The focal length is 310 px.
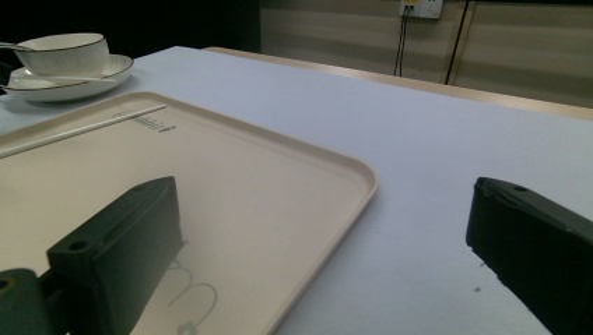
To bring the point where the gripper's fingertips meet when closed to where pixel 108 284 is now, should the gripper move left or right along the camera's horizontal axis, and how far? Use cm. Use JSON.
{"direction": "left", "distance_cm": 4.6}

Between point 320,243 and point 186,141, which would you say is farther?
point 186,141

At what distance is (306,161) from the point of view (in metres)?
0.291

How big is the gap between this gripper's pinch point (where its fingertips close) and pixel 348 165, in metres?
0.169

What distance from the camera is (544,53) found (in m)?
1.305

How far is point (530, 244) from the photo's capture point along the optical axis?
75 mm

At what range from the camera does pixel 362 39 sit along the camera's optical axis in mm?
1703

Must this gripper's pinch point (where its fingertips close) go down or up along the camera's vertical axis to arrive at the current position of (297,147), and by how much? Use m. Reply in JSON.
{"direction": "up", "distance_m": 0.026}

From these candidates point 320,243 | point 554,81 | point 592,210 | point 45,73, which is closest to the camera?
point 320,243

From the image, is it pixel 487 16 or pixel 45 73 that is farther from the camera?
pixel 487 16

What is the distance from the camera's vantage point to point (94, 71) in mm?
453

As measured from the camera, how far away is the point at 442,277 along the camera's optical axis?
7.38 inches

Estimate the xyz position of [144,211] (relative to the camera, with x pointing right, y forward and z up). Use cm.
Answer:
(-3.5, 7.1, -1.0)

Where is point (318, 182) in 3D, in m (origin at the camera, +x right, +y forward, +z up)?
(0.019, 0.264, -0.013)

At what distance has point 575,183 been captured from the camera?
0.261m

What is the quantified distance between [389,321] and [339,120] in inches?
9.64

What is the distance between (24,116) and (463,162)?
53.3 centimetres

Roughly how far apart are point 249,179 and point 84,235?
210 mm

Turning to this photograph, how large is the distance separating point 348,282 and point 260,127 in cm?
19.5

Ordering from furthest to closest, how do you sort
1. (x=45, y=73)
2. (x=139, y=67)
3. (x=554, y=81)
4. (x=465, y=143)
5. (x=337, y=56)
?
(x=337, y=56) → (x=554, y=81) → (x=139, y=67) → (x=45, y=73) → (x=465, y=143)

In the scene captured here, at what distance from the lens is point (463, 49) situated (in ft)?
4.809

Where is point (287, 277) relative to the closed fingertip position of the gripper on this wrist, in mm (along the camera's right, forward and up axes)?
(-14, 77, -62)

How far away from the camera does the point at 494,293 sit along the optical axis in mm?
177

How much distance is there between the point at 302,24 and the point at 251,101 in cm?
165.1

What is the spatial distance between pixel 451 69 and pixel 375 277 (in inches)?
64.11

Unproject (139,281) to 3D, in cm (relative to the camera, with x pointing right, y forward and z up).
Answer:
(-3.6, 6.9, -2.6)
